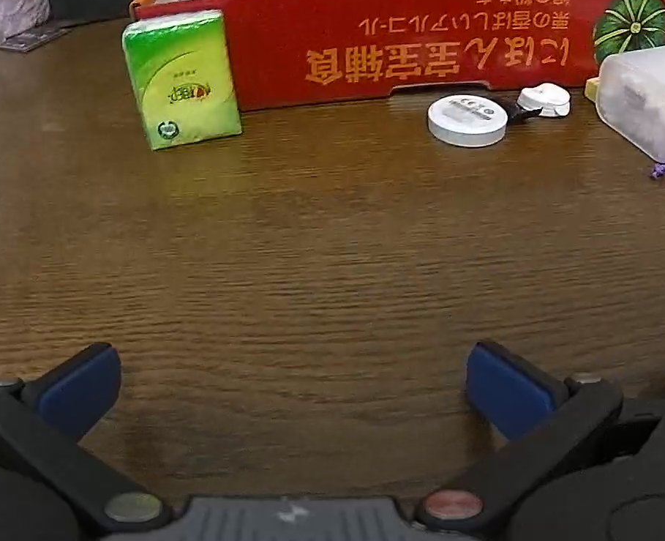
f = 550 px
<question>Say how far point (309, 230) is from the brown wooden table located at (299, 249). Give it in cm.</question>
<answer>1.1 centimeters</answer>
